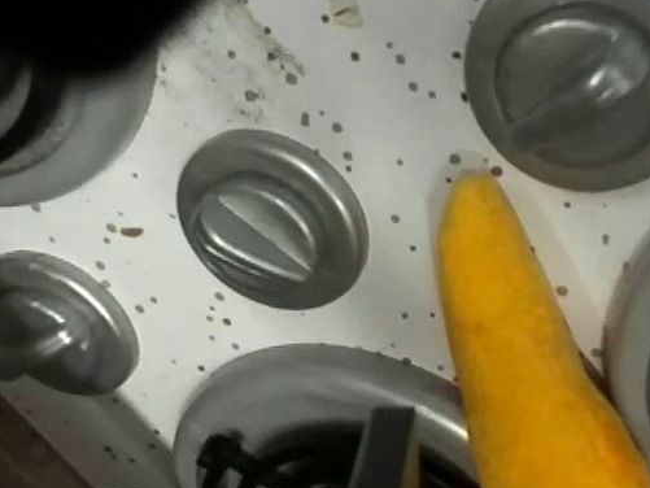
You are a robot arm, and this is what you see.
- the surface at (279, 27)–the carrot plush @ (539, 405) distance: 10.9 cm
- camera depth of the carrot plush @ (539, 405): 22.7 cm
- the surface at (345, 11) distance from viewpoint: 22.7 cm
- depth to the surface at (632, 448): 23.3 cm
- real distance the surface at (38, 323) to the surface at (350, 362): 10.0 cm
